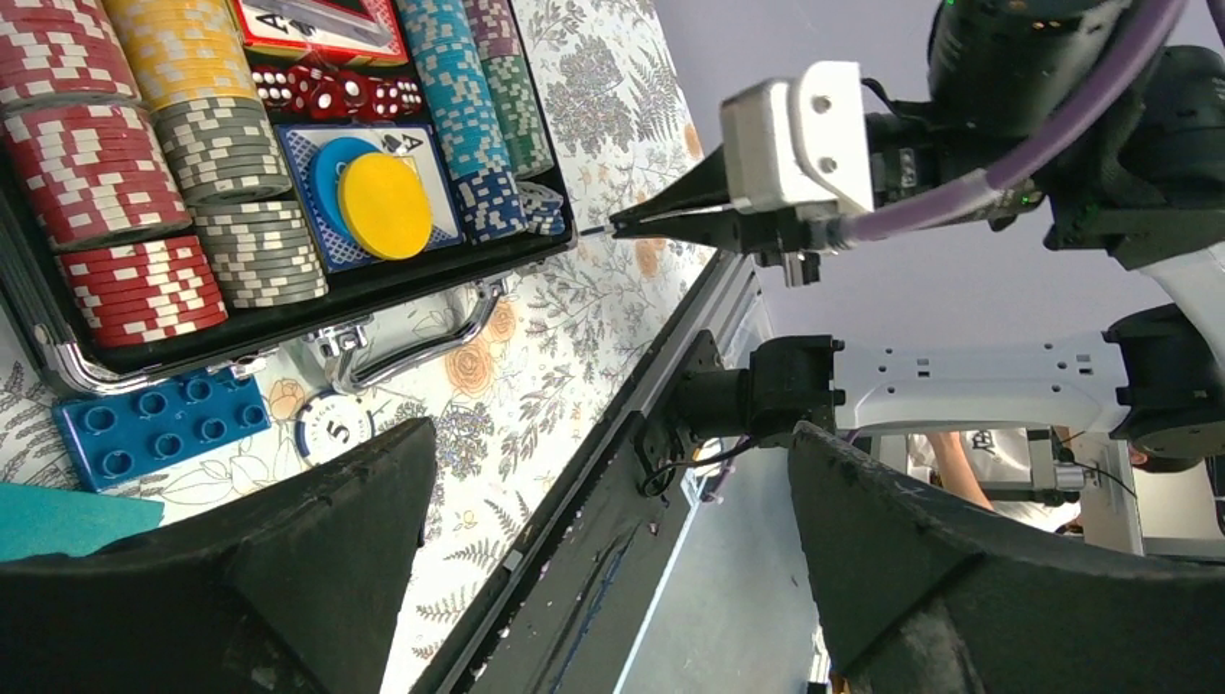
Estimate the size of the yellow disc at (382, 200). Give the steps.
Actual size ≈ 4.8 cm
Opposite edges: (366, 155), (403, 257)
Apparent size = sqrt((403 - 366)^2 + (257 - 155)^2) = 109 px
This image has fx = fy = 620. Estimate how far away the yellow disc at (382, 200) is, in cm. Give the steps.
Distance from the camera = focal length * actual size / apparent size = 620 * 4.8 / 109 = 27.3 cm
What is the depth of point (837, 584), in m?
0.113
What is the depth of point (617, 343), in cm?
52.4
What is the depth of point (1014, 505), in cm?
119.3
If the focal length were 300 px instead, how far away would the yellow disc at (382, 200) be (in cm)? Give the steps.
Distance from the camera = focal length * actual size / apparent size = 300 * 4.8 / 109 = 13.2 cm
